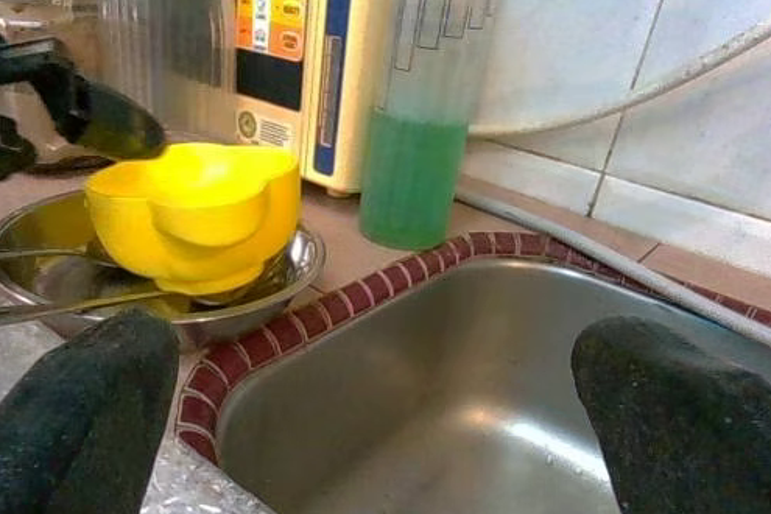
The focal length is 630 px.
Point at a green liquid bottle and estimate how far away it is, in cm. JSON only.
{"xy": [429, 95], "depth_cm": 35.9}
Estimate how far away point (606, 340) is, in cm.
9.1
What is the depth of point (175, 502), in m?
0.181
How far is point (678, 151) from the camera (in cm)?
44.5
